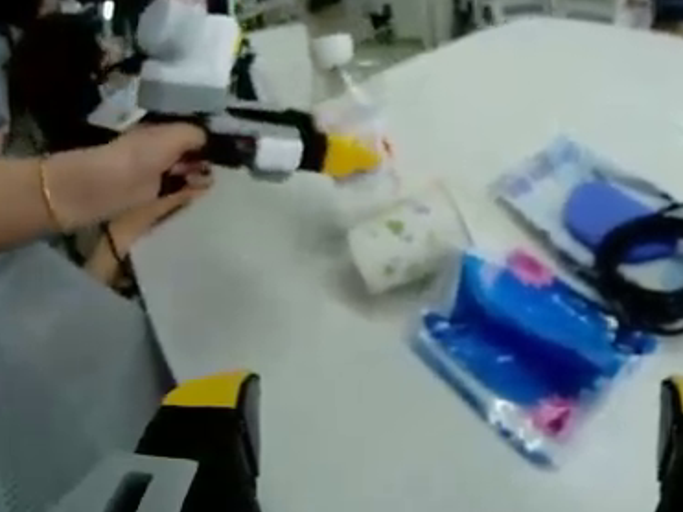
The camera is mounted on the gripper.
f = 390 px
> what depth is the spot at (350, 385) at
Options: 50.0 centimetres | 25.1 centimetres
25.1 centimetres
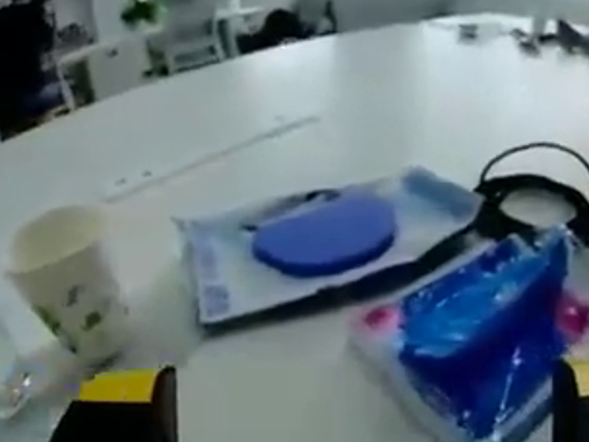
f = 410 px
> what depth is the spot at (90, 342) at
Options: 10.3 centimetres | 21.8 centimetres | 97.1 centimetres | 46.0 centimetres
21.8 centimetres
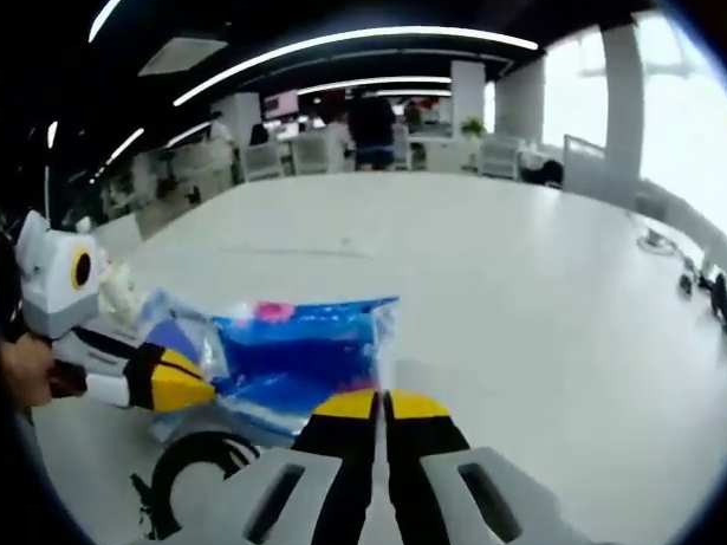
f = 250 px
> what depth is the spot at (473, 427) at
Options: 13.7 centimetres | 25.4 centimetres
13.7 centimetres
